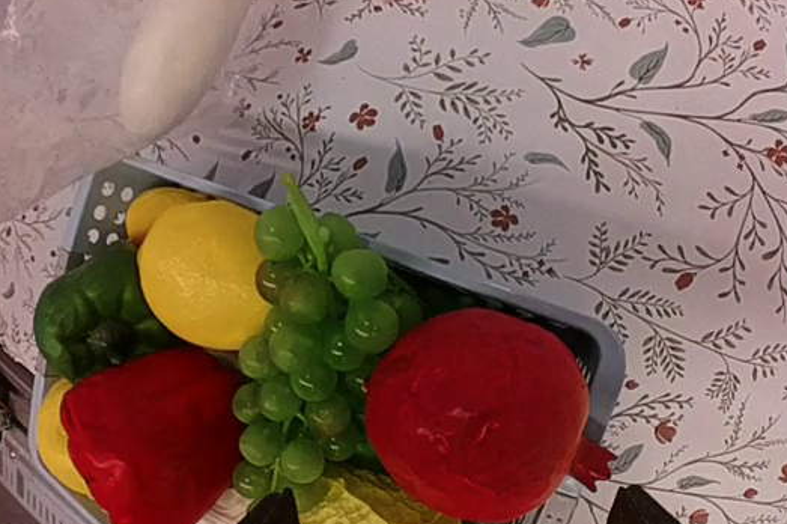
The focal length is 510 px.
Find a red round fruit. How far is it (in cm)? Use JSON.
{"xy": [479, 396], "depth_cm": 14.2}
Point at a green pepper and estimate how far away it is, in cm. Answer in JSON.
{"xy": [94, 324], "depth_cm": 19.5}
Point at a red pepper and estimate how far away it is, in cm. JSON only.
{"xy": [151, 426], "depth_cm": 17.2}
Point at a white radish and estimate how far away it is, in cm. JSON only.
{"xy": [188, 32], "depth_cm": 22.3}
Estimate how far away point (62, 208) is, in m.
0.356
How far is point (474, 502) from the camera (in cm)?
14.3
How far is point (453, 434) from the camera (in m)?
0.140
